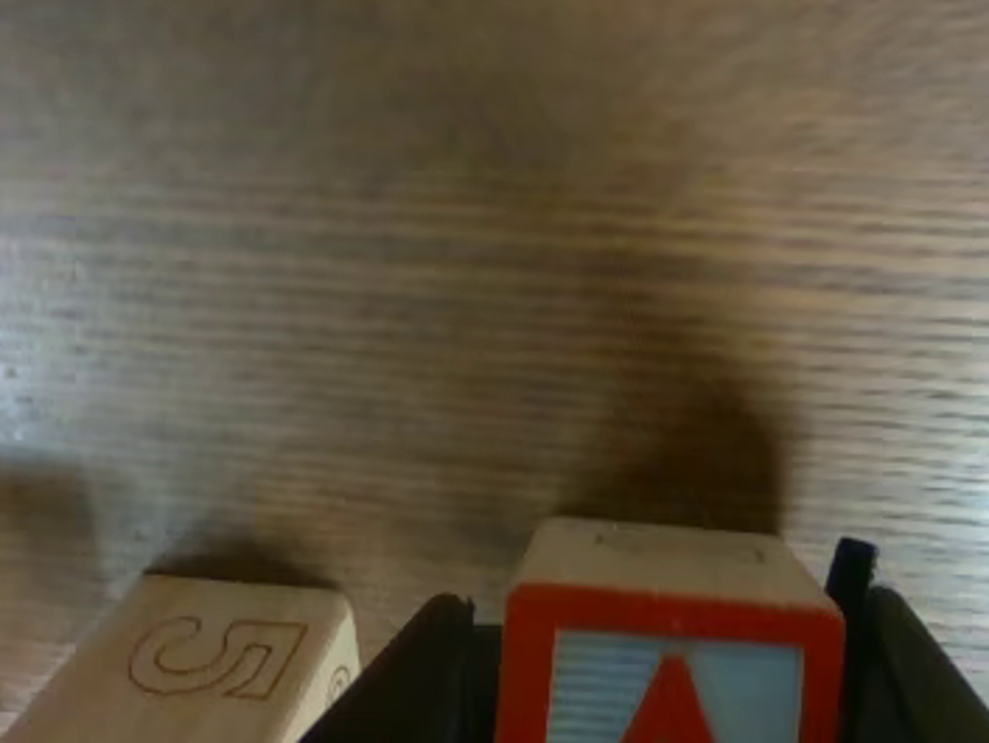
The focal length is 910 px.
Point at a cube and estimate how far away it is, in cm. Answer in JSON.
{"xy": [673, 635], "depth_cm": 7.5}
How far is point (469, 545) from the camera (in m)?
0.115
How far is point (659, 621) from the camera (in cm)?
7.5
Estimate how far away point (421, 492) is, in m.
0.113
